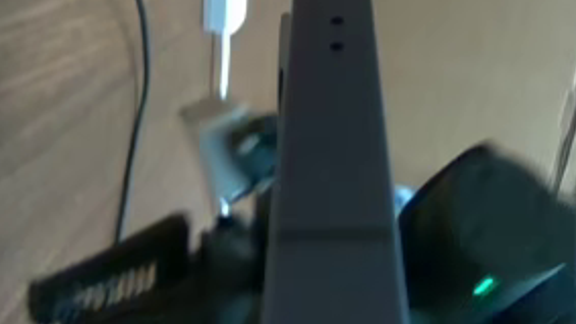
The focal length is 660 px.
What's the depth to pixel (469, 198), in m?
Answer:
Approximately 0.259 meters.
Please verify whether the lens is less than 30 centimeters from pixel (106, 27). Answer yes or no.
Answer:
No.
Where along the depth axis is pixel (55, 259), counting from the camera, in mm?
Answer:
Approximately 443 millimeters.
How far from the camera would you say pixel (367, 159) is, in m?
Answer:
Approximately 0.086 meters.
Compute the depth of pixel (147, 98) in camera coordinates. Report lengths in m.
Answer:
Approximately 0.529 meters.
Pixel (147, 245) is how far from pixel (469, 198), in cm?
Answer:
Approximately 15.2 centimeters.
